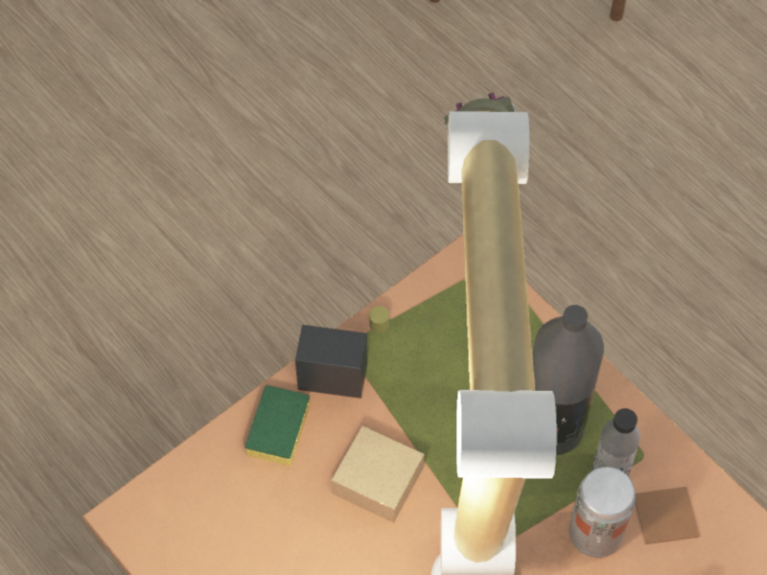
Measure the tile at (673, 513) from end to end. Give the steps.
True size ≈ 7.2 cm
Edges: (640, 519), (692, 511)
Size in pixels = √((692 − 640)² + (519 − 511)²) = 53 px
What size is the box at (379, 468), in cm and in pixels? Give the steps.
True size ≈ 10.0 cm
Edges: (361, 507), (393, 440)
Size in pixels = √((393 − 361)² + (507 − 440)²) = 74 px
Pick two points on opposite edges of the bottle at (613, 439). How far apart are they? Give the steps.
True size ≈ 4.9 cm
Edges: (600, 436), (637, 446)
Size in pixels = √((637 − 600)² + (446 − 436)²) = 38 px
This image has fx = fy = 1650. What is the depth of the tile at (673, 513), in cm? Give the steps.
Depth = focal length × true size ÷ size in pixels = 1650 × 7.2 ÷ 53 = 224.2 cm
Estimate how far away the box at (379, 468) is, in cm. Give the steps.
Depth = focal length × true size ÷ size in pixels = 1650 × 10.0 ÷ 74 = 223.0 cm
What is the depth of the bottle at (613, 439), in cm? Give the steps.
Depth = focal length × true size ÷ size in pixels = 1650 × 4.9 ÷ 38 = 212.8 cm
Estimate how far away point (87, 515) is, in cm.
221.8
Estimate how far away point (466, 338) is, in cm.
235.4
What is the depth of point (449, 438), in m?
2.275
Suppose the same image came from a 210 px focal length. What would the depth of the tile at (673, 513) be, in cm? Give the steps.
Depth = focal length × true size ÷ size in pixels = 210 × 7.2 ÷ 53 = 28.5 cm
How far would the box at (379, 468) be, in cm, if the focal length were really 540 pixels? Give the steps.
Depth = focal length × true size ÷ size in pixels = 540 × 10.0 ÷ 74 = 73.0 cm
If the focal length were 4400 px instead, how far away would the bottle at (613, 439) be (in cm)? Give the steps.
Depth = focal length × true size ÷ size in pixels = 4400 × 4.9 ÷ 38 = 567.4 cm
